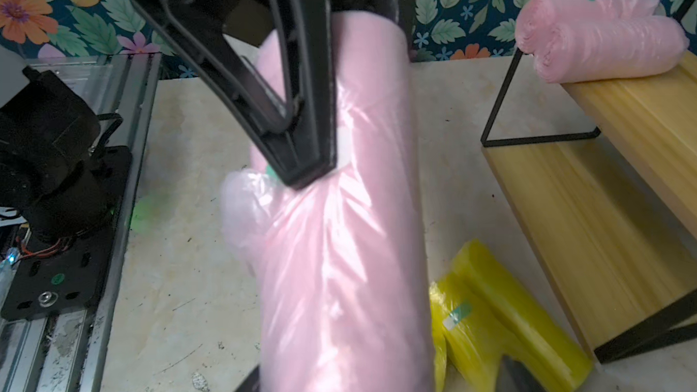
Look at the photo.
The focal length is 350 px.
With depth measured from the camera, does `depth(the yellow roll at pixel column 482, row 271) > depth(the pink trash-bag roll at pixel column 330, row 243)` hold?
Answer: Yes
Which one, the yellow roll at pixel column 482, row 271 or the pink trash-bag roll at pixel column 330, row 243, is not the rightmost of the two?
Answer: The pink trash-bag roll
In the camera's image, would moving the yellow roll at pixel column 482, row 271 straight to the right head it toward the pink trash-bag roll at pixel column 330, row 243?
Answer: No
